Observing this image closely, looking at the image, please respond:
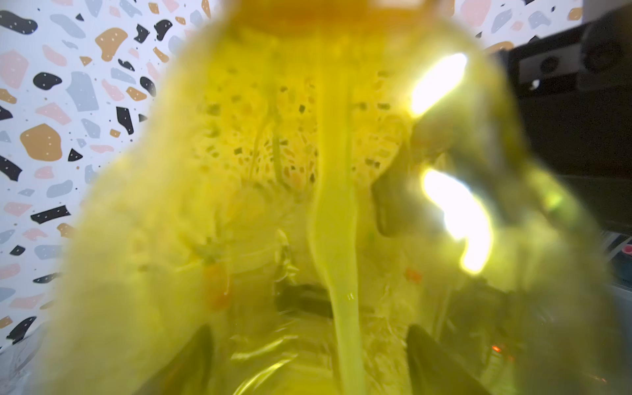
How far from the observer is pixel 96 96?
463 mm

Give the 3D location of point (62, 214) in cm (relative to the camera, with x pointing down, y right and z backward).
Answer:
(1.5, -53.3, -46.8)

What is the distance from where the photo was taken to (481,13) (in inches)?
18.75

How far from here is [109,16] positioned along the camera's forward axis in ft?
1.49

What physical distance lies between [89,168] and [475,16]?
2.949ft

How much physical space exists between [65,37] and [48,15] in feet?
0.11

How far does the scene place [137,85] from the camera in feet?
1.65

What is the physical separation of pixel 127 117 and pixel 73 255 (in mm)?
293

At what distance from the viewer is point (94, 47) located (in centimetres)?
44.7

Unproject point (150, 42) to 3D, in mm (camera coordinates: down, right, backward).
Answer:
(-353, -370, -506)

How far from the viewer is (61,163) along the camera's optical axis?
0.45 metres

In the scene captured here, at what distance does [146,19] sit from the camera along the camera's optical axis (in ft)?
1.62

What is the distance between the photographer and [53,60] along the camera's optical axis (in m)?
0.41

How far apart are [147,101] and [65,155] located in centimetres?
19.2
